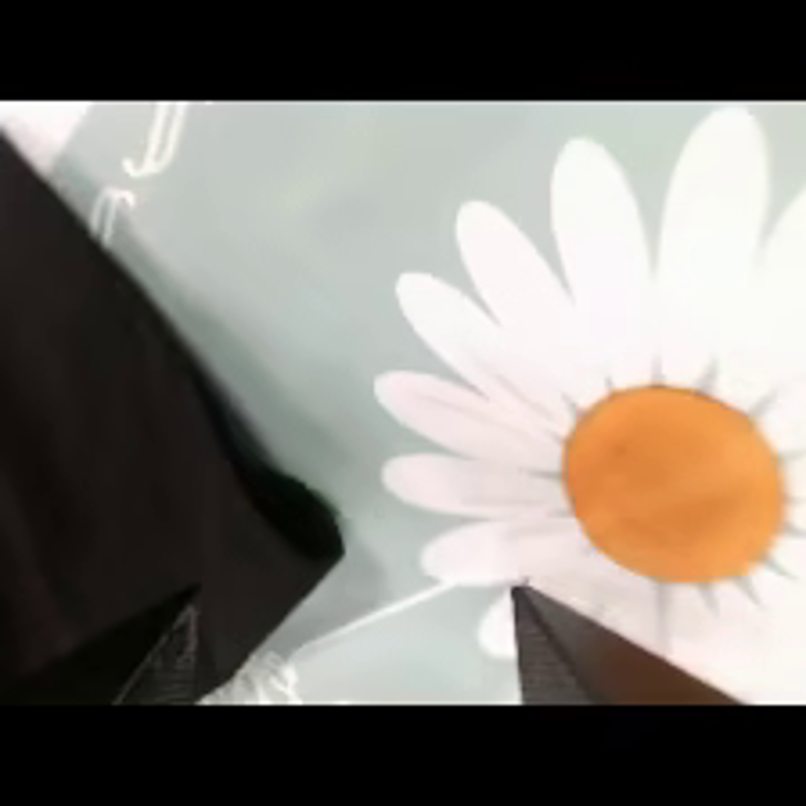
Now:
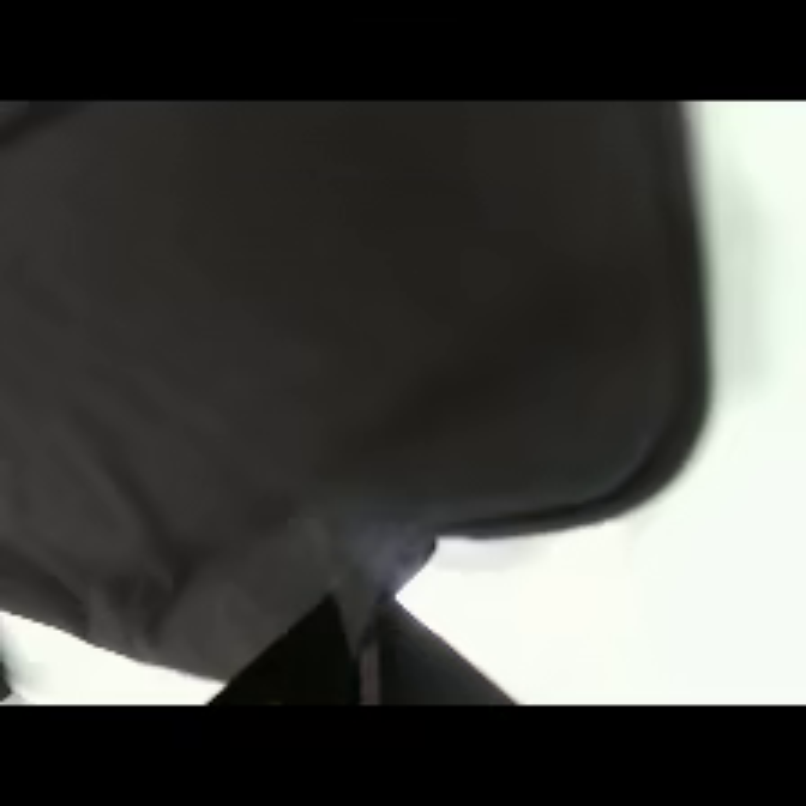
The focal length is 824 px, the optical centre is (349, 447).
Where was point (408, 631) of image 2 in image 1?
on the gripper
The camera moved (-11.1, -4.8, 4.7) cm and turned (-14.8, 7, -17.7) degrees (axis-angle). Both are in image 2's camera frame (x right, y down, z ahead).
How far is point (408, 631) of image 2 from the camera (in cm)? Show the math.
Same point in image 1: it moves with the camera, so can't triangulate
Estimated depth ≈ 16.4 cm
